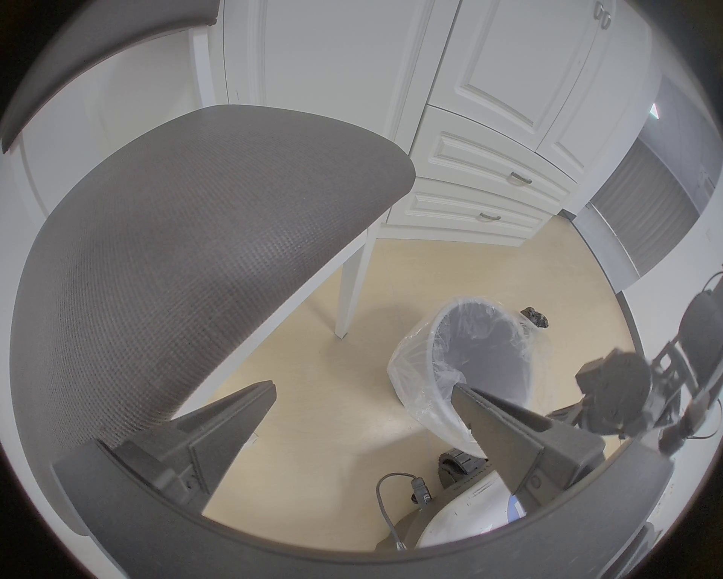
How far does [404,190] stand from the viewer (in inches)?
4.78

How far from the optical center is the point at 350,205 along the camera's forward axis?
8.8cm

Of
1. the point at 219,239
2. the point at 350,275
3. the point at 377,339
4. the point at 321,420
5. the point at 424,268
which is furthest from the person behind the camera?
the point at 424,268

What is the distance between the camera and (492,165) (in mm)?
433

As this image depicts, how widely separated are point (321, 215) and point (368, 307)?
0.482 m

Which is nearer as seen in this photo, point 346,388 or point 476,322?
point 476,322

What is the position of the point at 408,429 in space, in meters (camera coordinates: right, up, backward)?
(0.115, -0.336, -0.402)

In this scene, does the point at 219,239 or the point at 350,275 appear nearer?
the point at 219,239

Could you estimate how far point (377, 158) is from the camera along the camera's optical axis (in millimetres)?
114

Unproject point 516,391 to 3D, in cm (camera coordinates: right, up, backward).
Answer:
(26.8, -17.3, -25.4)

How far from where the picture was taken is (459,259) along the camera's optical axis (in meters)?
0.715

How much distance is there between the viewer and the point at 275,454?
0.331 metres

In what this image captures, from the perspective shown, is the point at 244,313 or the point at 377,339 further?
the point at 377,339

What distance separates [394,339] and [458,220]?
48.3 cm

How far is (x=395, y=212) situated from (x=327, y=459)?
0.687 meters

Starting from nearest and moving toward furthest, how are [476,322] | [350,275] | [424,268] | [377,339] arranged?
1. [350,275]
2. [476,322]
3. [377,339]
4. [424,268]

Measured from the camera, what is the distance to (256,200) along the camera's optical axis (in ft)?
0.243

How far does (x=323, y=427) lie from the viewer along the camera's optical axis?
0.382 m

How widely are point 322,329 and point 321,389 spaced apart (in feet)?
0.499

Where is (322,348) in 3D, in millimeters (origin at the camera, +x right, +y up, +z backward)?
(-95, -147, -474)

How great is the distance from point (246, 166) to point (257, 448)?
51.5cm

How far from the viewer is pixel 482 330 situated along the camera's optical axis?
1.122ft

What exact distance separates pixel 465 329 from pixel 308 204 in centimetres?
36.2
